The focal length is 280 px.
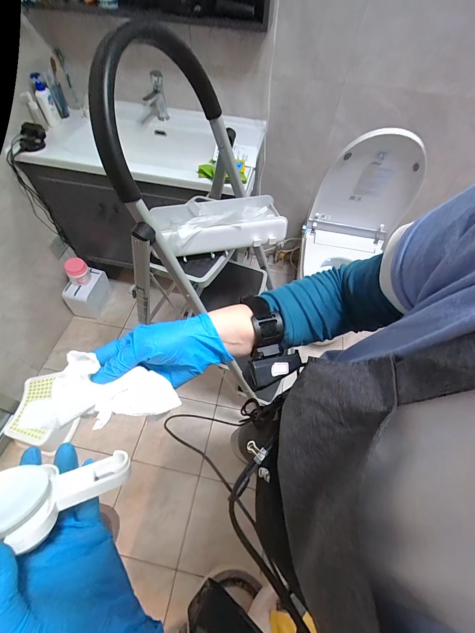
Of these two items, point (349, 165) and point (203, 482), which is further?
point (203, 482)

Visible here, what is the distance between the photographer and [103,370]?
273 mm

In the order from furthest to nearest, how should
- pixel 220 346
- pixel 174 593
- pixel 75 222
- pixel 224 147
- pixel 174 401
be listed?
1. pixel 75 222
2. pixel 174 593
3. pixel 224 147
4. pixel 220 346
5. pixel 174 401

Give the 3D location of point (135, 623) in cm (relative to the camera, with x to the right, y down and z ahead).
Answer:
(-7.4, 22.3, 20.1)

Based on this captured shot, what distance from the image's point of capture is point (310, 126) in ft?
3.552

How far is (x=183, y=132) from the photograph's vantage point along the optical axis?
1.103 metres

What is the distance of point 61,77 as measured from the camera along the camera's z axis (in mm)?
1072

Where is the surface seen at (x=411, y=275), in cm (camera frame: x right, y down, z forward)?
(14.4, -3.4, 23.0)

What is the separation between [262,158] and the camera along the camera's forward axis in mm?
1186

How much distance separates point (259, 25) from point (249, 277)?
2.342ft

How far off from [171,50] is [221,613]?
30.02 inches

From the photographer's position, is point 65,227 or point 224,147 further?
point 65,227

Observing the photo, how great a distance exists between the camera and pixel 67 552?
0.211 m

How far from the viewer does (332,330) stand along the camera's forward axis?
359 mm

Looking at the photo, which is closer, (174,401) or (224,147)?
(174,401)

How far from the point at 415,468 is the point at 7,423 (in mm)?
1516

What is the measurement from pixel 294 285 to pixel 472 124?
1.214 metres

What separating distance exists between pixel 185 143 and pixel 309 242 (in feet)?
2.223

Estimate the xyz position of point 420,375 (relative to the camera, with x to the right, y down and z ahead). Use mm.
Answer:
(128, 41, 194)

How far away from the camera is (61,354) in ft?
4.571

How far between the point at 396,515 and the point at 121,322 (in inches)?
61.10

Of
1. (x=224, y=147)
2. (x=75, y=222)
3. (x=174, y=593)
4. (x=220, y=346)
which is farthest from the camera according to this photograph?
(x=75, y=222)

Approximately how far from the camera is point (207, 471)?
47.21 inches
